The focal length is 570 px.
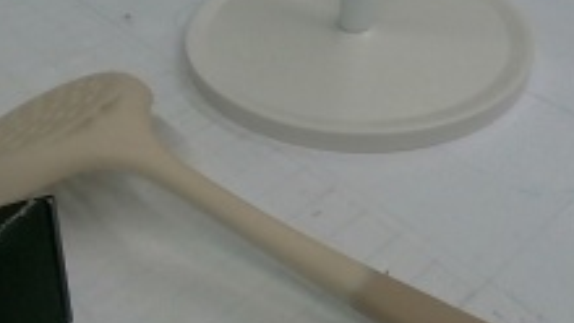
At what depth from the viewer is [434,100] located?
0.964 ft

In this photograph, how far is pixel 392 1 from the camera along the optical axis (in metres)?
0.37

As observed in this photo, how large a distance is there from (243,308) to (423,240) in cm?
8.1

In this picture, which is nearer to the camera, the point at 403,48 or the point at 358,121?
the point at 358,121

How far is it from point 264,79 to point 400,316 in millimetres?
162

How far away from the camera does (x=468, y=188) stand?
0.858ft

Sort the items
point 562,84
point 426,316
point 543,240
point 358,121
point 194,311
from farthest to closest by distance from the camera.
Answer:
1. point 562,84
2. point 358,121
3. point 543,240
4. point 194,311
5. point 426,316

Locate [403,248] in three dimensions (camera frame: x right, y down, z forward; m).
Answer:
(0.048, 0.037, 0.236)

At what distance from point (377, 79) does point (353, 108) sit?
0.03 meters

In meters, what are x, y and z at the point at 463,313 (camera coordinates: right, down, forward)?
(0.062, 0.054, 0.197)

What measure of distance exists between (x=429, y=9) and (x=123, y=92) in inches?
8.22

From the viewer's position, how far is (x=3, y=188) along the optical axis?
8.70 inches

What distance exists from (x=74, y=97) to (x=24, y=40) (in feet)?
0.48

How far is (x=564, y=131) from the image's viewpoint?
29.0 centimetres

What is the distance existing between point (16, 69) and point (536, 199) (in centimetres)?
30.3

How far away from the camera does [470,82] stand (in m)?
0.30

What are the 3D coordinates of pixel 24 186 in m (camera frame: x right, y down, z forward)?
(-0.104, 0.010, 0.221)

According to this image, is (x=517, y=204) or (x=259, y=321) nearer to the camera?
(x=259, y=321)

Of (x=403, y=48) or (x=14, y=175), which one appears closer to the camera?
(x=14, y=175)

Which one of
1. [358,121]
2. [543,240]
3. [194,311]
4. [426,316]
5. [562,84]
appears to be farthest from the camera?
[562,84]

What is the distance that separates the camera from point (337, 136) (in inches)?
10.99

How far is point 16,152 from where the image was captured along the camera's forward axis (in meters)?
0.23

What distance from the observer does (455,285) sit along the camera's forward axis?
0.22 m
